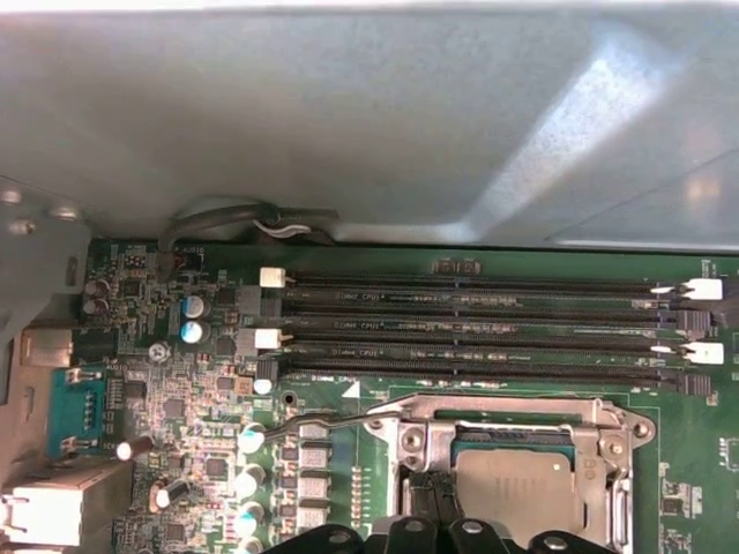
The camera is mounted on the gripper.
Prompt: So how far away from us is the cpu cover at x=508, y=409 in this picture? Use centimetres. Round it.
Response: 16cm.

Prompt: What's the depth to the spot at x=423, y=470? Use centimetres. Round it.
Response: 16cm.

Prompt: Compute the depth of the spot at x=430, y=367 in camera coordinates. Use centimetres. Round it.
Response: 16cm.

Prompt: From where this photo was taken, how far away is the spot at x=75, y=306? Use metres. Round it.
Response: 0.17m.

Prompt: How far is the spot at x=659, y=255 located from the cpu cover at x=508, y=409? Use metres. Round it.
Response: 0.08m.

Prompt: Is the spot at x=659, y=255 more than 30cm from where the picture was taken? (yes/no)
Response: No.

